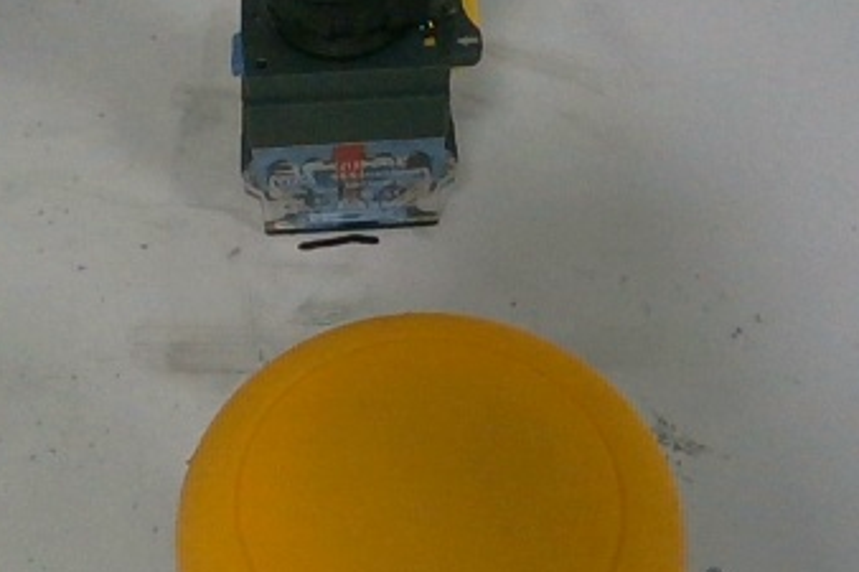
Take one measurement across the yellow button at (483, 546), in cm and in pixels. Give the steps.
Real size ≈ 3.5 cm
Edges: (179, 546), (682, 546)
Size in the image = 682 - 179 = 503 px
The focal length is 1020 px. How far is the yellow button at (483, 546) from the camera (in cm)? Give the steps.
Depth = focal length × real size / size in the image = 1020 × 3.5 / 503 = 7.1 cm
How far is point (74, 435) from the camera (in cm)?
17.1
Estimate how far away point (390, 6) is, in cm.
14.3
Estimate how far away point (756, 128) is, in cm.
19.0
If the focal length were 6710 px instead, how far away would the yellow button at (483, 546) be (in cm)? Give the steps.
Depth = focal length × real size / size in the image = 6710 × 3.5 / 503 = 46.7 cm
